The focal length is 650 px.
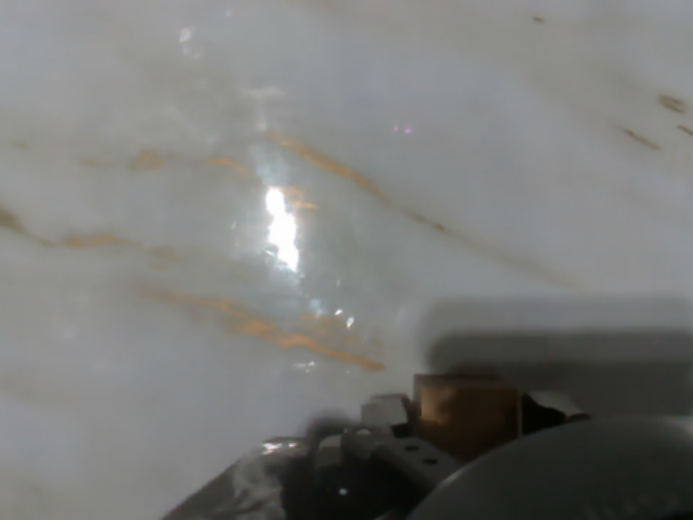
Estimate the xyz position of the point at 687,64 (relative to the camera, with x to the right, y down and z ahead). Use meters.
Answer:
(0.120, -0.069, 0.231)

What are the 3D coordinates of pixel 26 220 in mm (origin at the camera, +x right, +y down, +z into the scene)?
(-112, -14, 230)

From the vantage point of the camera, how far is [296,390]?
227 millimetres

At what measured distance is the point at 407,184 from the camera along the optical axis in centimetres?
23.0

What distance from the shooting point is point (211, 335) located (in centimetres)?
22.8

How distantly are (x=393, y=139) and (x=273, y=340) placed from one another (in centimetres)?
8.2

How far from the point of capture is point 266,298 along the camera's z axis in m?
0.23

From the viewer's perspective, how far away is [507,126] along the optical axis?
23.1cm

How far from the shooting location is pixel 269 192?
23.0 centimetres

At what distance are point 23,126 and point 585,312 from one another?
207 mm

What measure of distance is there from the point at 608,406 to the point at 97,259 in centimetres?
18.5

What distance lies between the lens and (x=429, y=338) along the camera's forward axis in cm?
22.7

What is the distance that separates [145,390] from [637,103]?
0.653 feet

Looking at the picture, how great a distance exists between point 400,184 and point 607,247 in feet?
0.25

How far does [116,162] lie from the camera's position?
0.758 ft

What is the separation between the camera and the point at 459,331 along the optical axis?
22.7cm

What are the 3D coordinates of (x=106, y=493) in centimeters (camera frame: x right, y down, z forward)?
(-8.3, 8.0, 22.6)

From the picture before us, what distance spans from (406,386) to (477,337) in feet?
0.10
